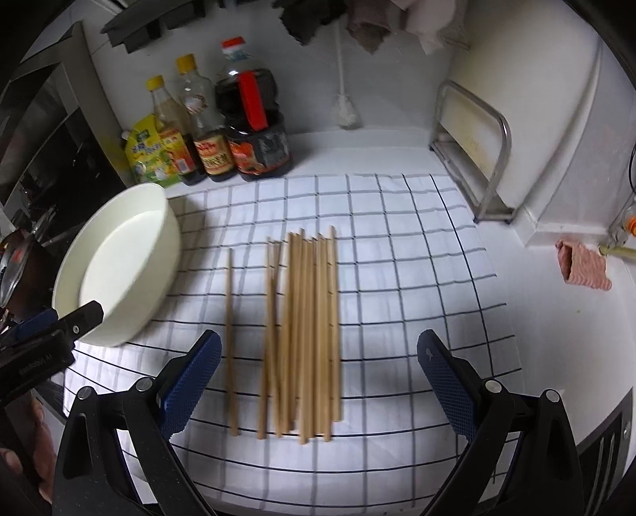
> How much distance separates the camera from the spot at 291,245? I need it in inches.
12.3in
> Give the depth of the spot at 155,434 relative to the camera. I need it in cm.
4.3cm
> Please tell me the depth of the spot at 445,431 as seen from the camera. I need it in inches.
6.9in
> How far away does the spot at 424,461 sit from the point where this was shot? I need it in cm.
16.2cm
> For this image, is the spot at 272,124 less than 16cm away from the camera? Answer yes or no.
no
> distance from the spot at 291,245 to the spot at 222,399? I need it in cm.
20.4cm
